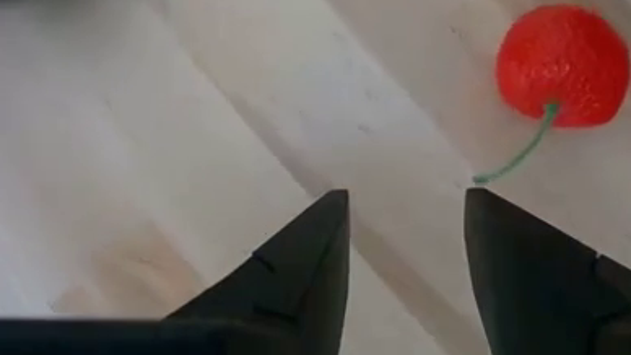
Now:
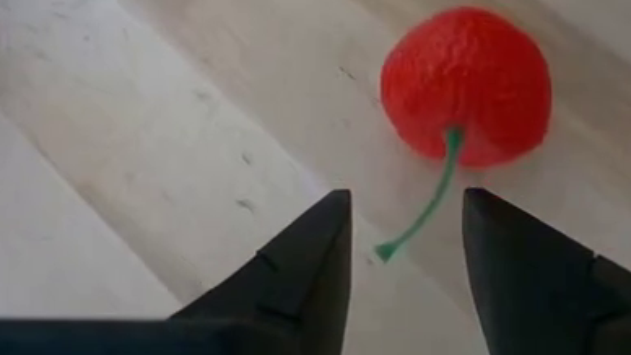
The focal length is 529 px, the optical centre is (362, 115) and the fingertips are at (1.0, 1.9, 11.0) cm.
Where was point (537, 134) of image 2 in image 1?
[612, 113]
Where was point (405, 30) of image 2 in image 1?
[515, 10]
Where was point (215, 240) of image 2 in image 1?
[338, 153]
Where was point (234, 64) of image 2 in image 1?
[365, 10]
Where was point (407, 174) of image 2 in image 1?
[499, 123]
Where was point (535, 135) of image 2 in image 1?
[611, 114]
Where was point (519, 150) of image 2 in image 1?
[599, 123]
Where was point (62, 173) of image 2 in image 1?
[217, 86]
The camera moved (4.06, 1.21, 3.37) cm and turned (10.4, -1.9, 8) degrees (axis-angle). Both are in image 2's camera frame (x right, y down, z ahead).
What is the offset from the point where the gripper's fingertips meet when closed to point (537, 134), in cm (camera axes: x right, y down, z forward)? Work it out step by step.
In image 1: (612, 113)
Lens distortion: small
Corrected for the turn = (612, 113) rotated by (-10.4, 1.9, -8) degrees = (640, 173)
Disparity in x = 640 - 537 = 103 px
Pixels from centre = 640 - 362 = 278 px
Depth = (focal length * move right - pixels from centre * move ahead) / disparity = (529 * 4.06 - 278 * 3.37) / 103 = (2147.74 - 936.86) / 103 = 1210.88 / 103 = 11.8 cm
Right of the camera = (x - centre x) * depth / focal length = (537 - 362) * 11.8 / 529 = 3.9 cm
Down from the camera = (y - centre y) * depth / focal length = (134 - 115) * 11.8 / 529 = 0.4 cm
Offset = (right, down, depth) - fingertips = (3.9, 0.4, 11.8) - (1.0, 1.9, 11.0) = (2.9, -1.5, 0.8) cm
Between the fingers? maybe
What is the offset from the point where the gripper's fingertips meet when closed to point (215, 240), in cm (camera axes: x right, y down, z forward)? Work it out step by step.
In image 1: (338, 153)
Lens distortion: small
Corrected for the turn = (338, 153) rotated by (-10.4, 1.9, -8) degrees = (368, 253)
Disparity in x = 368 - 215 = 153 px
Pixels from centre = 368 - 362 = 6 px
Depth = (focal length * move right - pixels from centre * move ahead) / disparity = (529 * 4.06 - 6 * 3.37) / 153 = (2147.74 - 20.22) / 153 = 2127.52 / 153 = 13.9 cm
Right of the camera = (x - centre x) * depth / focal length = (215 - 362) * 13.9 / 529 = -3.9 cm
Down from the camera = (y - centre y) * depth / focal length = (240 - 115) * 13.9 / 529 = 3.3 cm
Offset = (right, down, depth) - fingertips = (-3.9, 3.3, 13.9) - (1.0, 1.9, 11.0) = (-4.9, 1.4, 2.9) cm
Between the fingers? no
